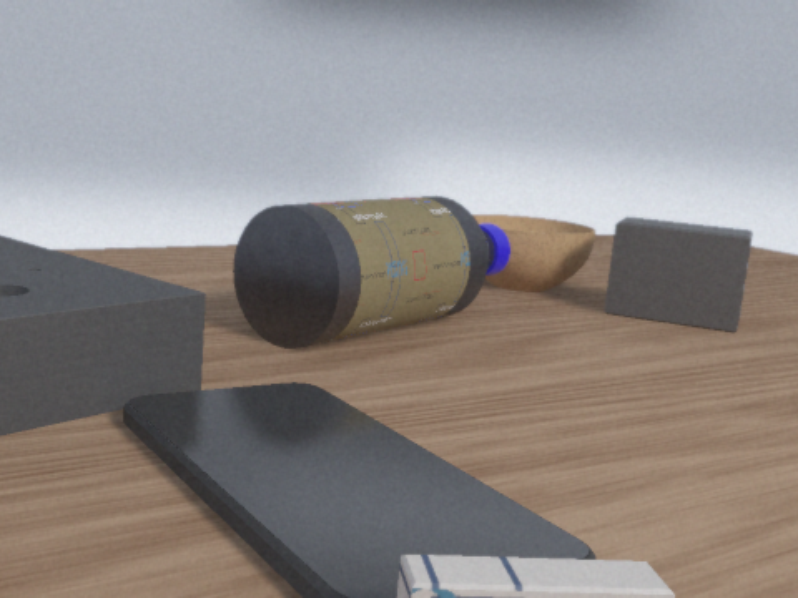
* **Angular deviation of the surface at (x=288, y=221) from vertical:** 0 degrees
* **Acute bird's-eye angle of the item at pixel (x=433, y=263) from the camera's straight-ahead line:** 36 degrees
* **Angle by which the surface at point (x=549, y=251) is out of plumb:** 11 degrees
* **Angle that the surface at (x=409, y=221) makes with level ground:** 40 degrees
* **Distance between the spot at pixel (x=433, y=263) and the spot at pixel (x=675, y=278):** 167 mm
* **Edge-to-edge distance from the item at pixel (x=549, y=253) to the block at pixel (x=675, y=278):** 19 mm
